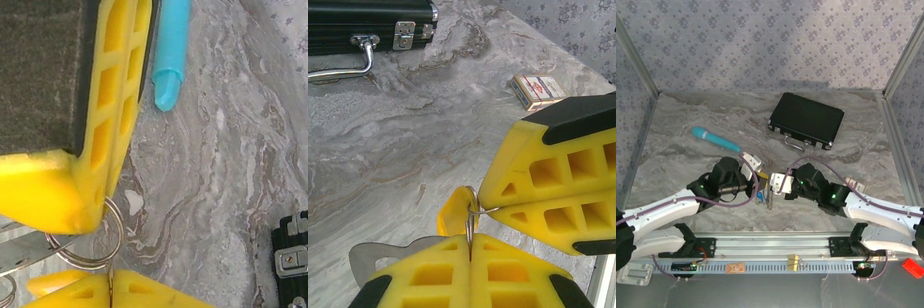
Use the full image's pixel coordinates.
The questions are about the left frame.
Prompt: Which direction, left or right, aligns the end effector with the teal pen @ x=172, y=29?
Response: Right.

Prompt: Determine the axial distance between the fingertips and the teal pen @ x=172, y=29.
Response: 13.4 inches.

